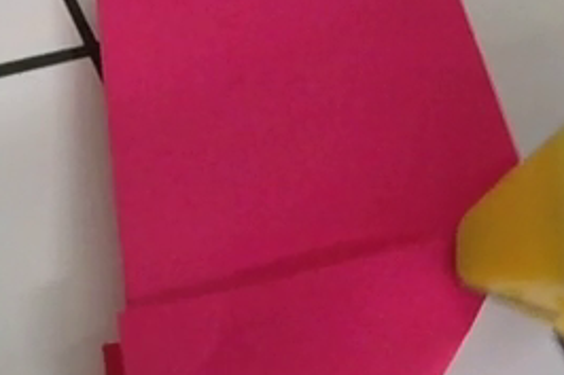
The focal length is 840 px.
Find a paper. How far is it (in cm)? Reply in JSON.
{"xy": [306, 126], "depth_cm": 24.3}
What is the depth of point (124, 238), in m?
0.21
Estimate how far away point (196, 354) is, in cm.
19.0
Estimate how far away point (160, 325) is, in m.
0.19
